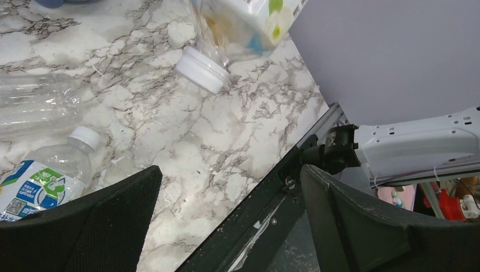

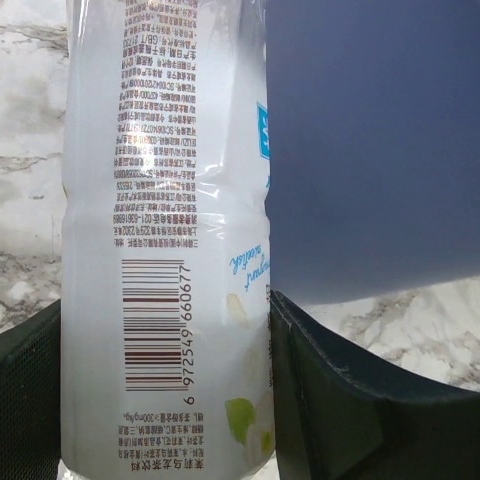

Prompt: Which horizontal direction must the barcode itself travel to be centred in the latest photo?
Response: right

